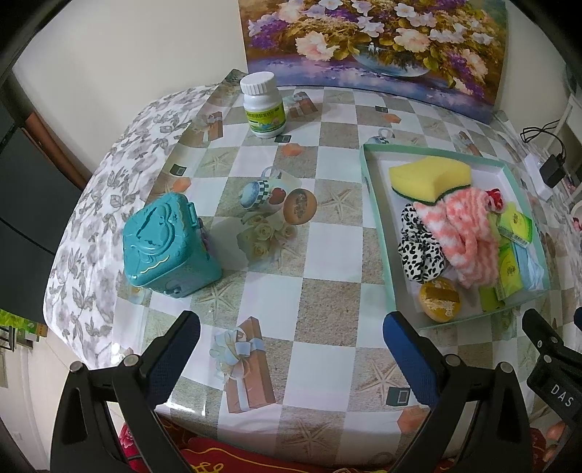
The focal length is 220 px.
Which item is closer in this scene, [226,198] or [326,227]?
[326,227]

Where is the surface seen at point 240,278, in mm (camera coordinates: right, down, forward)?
(-55, 31, 241)

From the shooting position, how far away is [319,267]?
23.6 cm

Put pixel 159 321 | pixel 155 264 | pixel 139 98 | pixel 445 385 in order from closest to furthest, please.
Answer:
pixel 445 385 → pixel 155 264 → pixel 159 321 → pixel 139 98

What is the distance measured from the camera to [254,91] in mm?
244

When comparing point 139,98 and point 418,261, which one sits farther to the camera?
point 139,98

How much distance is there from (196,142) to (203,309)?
28.6 cm

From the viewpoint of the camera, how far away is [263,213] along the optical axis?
0.885 feet

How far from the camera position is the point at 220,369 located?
0.657 ft

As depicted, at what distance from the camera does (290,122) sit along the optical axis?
1.114 ft

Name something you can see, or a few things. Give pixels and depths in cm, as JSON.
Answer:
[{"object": "teal box", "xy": [164, 244], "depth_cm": 16.5}, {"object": "white pill bottle", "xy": [264, 106], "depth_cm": 26.7}, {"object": "teal tray", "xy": [375, 204], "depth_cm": 22.9}, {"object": "yellow sponge", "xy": [429, 175], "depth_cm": 20.0}, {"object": "leopard scrunchie", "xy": [418, 251], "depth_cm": 18.4}, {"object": "pink-and-white cloth", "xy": [462, 233], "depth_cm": 17.9}]

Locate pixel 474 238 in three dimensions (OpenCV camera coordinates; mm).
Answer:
(185, -12, 168)

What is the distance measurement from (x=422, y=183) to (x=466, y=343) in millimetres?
185

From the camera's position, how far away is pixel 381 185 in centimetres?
26.4

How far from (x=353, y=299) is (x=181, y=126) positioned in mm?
463

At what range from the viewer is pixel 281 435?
16.2cm

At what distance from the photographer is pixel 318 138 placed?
1.034 feet

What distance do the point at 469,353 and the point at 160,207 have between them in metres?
0.357
